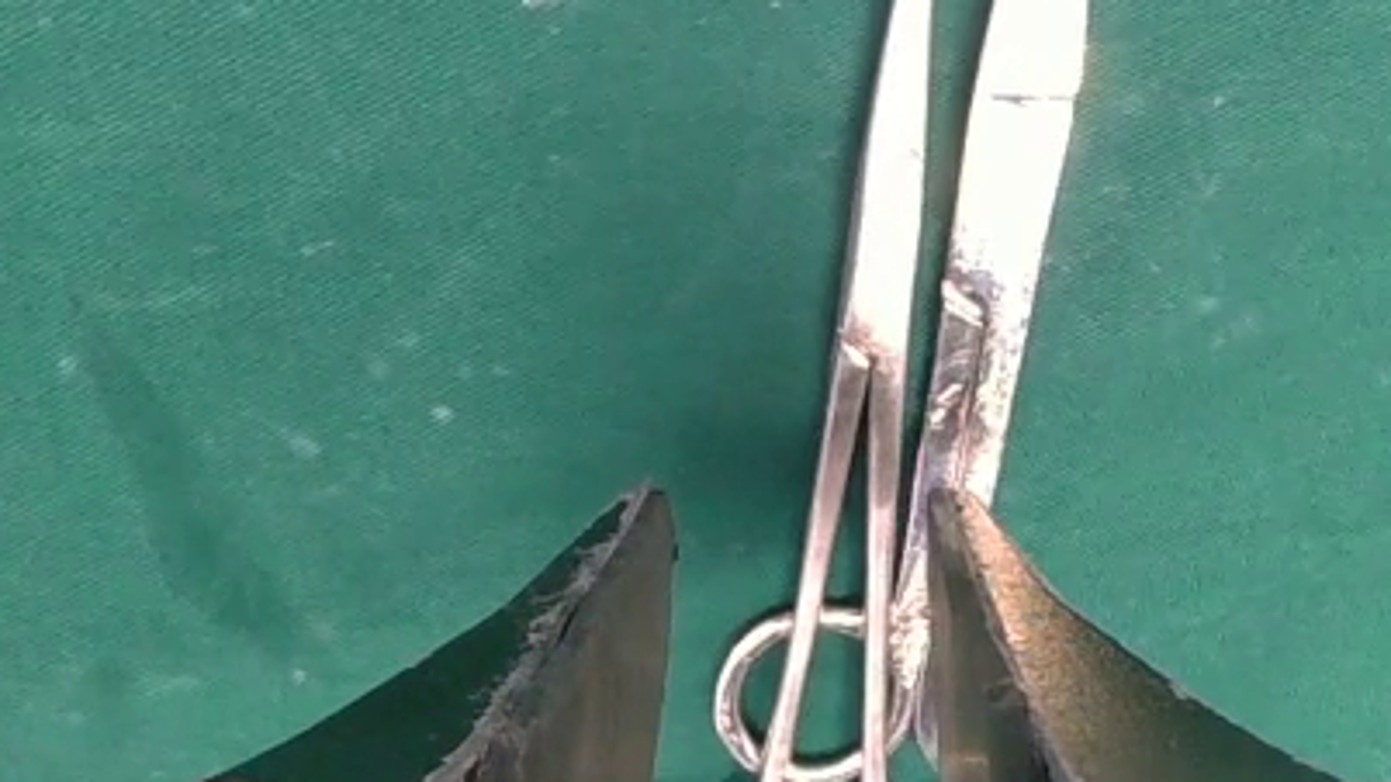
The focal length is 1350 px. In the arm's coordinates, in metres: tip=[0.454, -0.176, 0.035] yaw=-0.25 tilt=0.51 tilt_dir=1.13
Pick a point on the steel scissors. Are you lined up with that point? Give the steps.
Steel scissors: at (1036, 32)
Spot straight below the gripper: (794, 448)
Offset right in the picture ≈ 0.027 m
Offset up in the picture ≈ 0.049 m
Picture right, in the arm's axes = (cos(yaw), sin(yaw)) = (cos(-0.25), sin(-0.25)) = (0.969, -0.247)
Picture up, in the arm's axes = (-sin(yaw), cos(yaw)) = (0.247, 0.969)
Move = offset right × picture right + offset up × picture up = 0.027 × (0.969, -0.247) + 0.049 × (0.247, 0.969) = (0.038, 0.041) m
Goal = tip + move = (0.454, -0.176) + (0.038, 0.041) = (0.492, -0.135) m
Distance to move = √(0.038² + 0.041²) = 0.056 m
Lined up (within 0.02 m)? 0.056 ≥ 0.02, so no
